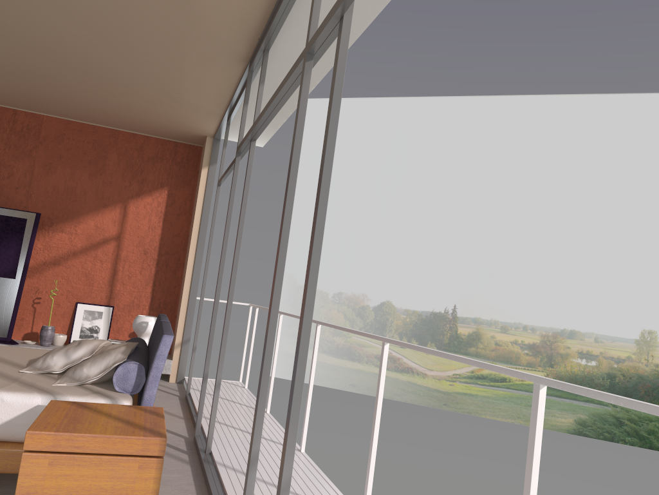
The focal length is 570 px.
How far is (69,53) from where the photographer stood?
5.18 m

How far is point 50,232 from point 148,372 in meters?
4.82

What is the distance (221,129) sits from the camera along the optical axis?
273 inches

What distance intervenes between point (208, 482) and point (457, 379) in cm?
1991

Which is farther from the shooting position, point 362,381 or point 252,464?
point 362,381

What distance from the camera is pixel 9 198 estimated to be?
7.18m

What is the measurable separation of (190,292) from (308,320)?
5.32 metres

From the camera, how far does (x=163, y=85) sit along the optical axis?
18.7 feet

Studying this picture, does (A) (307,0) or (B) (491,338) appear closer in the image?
(A) (307,0)

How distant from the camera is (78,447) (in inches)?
93.8

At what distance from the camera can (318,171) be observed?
25662 millimetres

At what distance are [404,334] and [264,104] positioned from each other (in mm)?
18408

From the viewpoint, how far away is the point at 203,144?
784 cm

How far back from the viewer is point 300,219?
25.7 m

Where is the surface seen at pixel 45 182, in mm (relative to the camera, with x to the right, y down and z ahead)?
(-3641, -829, 7313)

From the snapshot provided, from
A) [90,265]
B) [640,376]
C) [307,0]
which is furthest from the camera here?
[640,376]

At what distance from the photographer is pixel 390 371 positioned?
23.2 metres

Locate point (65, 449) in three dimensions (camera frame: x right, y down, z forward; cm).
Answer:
(-110, 84, 237)

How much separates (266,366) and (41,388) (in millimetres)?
1462

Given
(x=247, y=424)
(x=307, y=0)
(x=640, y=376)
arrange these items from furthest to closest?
(x=640, y=376) > (x=247, y=424) > (x=307, y=0)

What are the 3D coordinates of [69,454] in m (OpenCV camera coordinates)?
(-1.09, 0.86, 2.38)

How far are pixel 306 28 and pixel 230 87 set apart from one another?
63.7 inches

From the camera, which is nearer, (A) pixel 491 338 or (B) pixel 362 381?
(A) pixel 491 338
